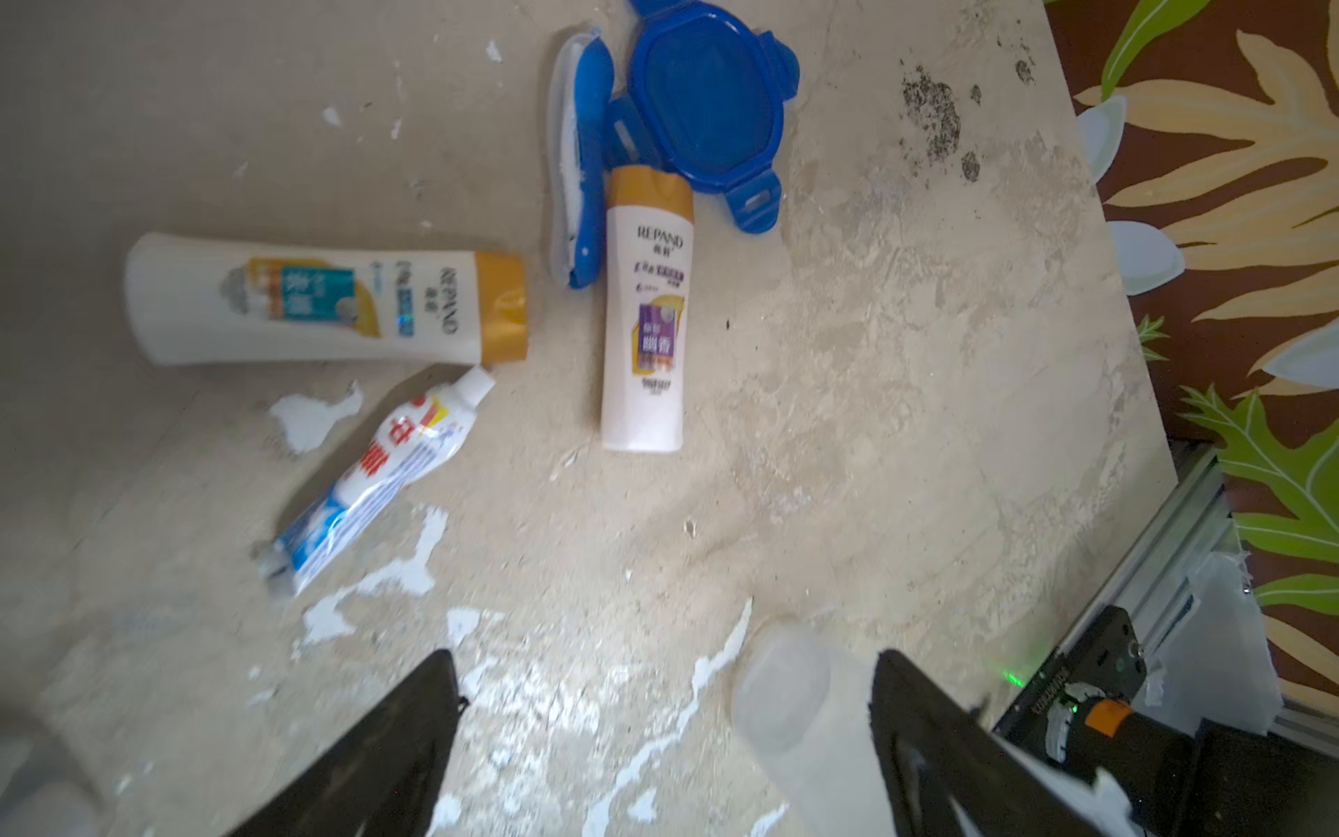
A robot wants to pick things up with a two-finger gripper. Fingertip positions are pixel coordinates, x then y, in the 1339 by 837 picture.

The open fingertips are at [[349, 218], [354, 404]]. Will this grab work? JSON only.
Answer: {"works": true}

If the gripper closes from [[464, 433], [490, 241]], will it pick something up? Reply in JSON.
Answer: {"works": false, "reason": "finger_hits_object"}

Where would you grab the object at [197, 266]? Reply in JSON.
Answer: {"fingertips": [[354, 230], [357, 392]]}

